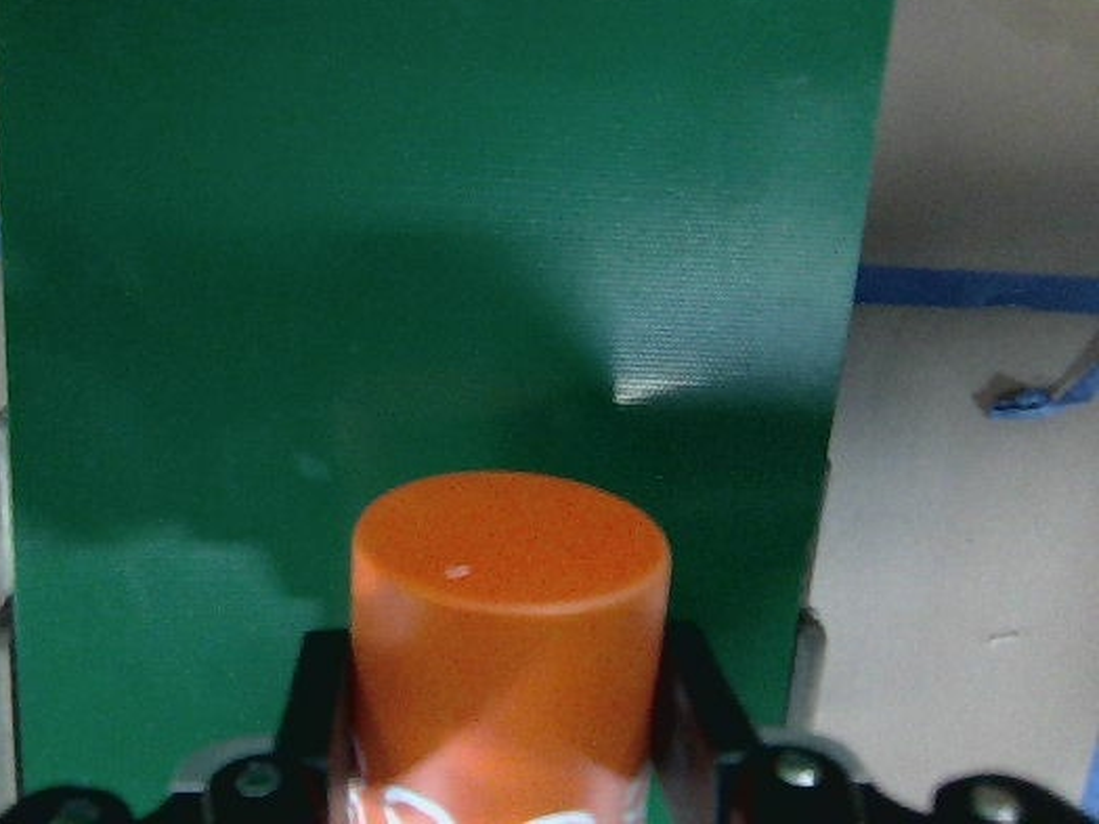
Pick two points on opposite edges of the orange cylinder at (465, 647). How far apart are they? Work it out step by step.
Physical span ≈ 4.4 cm
Opposite edges: (352, 647), (658, 649)
Span in pixels = √((658 − 352)² + (649 − 647)²) = 306 px
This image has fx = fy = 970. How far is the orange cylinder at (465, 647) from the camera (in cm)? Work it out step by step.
Depth = focal length × physical span / span in pixels = 970 × 4.4 / 306 = 13.9 cm
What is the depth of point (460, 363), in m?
0.173
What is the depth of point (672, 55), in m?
0.165
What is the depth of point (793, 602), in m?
0.191
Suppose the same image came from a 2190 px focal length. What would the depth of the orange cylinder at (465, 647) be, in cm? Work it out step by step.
Depth = focal length × physical span / span in pixels = 2190 × 4.4 / 306 = 31.5 cm
